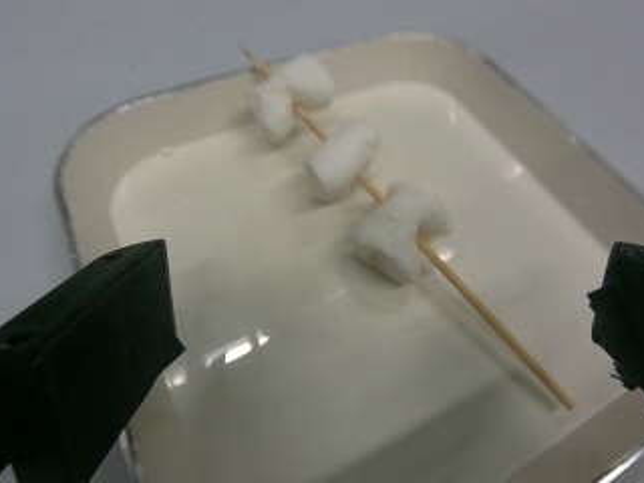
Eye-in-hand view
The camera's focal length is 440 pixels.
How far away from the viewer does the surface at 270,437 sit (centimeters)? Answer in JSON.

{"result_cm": 10.4}

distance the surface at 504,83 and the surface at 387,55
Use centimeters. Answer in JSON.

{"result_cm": 4.5}

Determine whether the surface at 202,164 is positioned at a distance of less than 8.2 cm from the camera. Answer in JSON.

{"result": false}

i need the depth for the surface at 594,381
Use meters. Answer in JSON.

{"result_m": 0.112}

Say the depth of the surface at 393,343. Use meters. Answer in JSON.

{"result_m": 0.117}

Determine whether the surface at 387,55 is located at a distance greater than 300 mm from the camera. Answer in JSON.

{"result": false}

